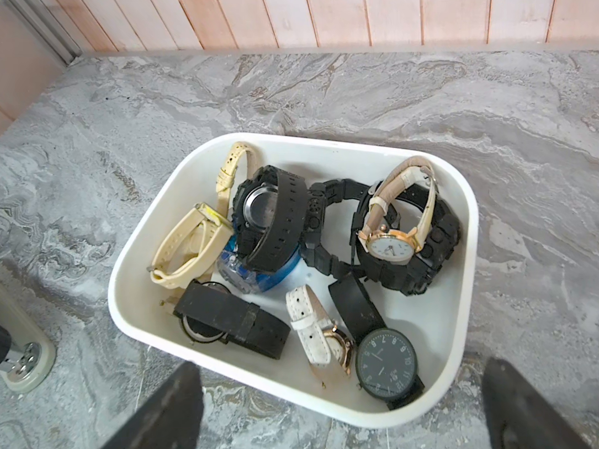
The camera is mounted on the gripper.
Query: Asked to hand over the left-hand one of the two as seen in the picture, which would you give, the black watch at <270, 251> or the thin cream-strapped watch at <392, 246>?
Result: The black watch
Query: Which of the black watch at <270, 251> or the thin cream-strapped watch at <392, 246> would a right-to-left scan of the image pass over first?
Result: The thin cream-strapped watch
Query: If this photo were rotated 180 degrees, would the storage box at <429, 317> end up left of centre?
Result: Yes
